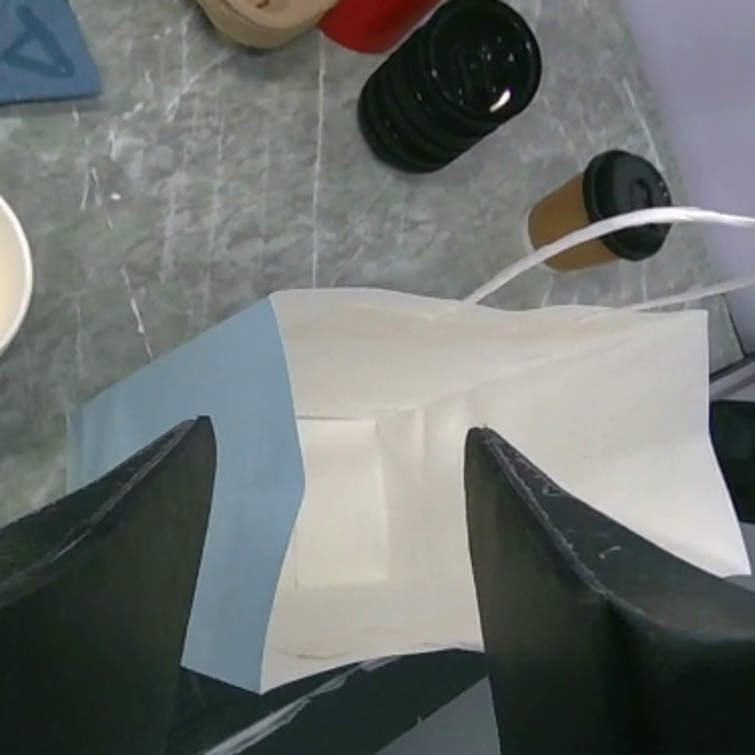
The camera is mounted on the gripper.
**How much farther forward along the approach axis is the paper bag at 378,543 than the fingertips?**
About 0.156 m.

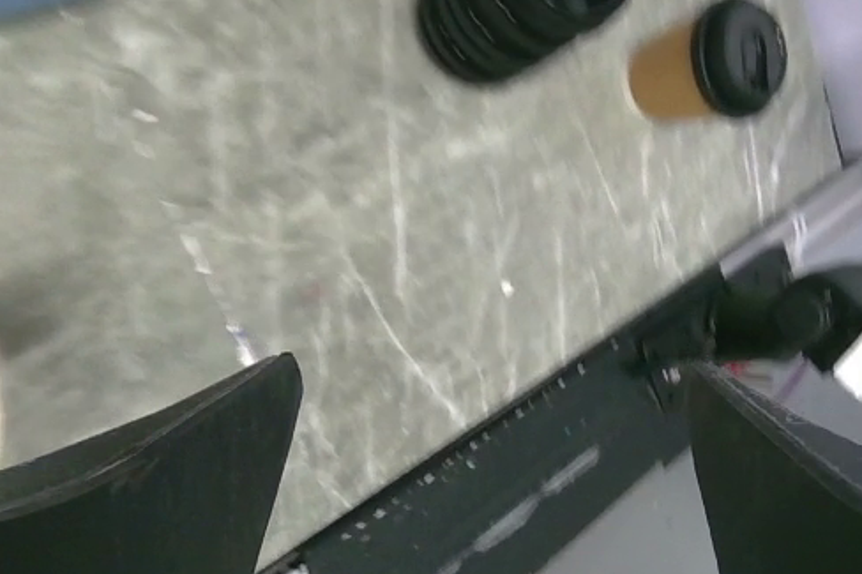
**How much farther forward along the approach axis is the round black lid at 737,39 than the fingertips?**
About 0.344 m.

